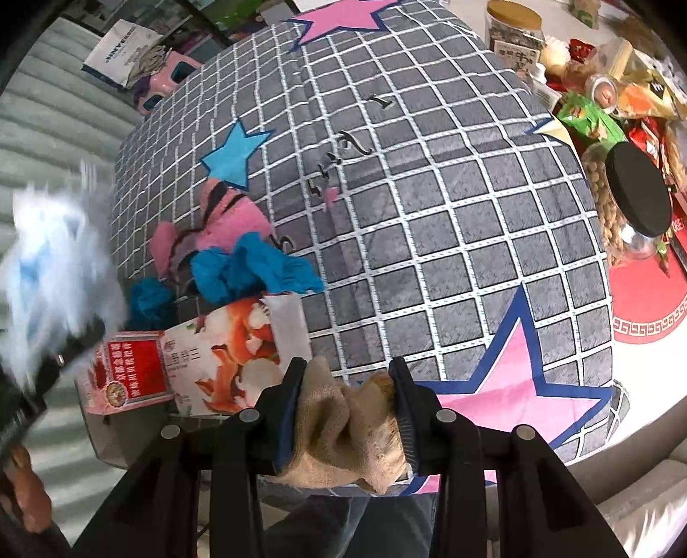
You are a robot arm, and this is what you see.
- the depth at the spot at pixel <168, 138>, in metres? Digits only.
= 0.381
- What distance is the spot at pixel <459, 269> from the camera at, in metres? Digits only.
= 0.209
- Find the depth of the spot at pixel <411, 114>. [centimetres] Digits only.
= 23.6
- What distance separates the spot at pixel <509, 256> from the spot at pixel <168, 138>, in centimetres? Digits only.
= 56.7
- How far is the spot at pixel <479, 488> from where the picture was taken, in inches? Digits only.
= 1.6
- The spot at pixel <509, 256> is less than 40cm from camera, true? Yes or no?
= Yes.
